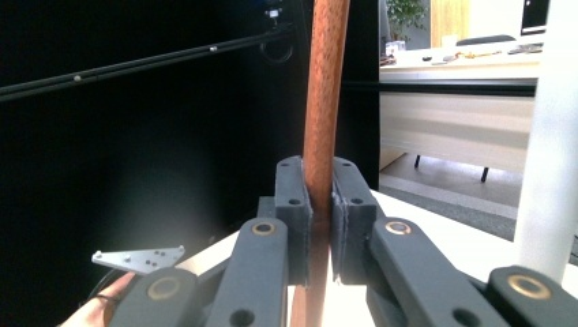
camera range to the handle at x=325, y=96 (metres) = 0.08
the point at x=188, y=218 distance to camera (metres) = 1.41
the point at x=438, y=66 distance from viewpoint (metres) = 1.36
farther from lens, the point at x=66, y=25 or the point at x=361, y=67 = point at x=361, y=67
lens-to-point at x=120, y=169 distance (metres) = 1.18
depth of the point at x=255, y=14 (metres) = 1.42
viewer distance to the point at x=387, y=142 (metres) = 1.81
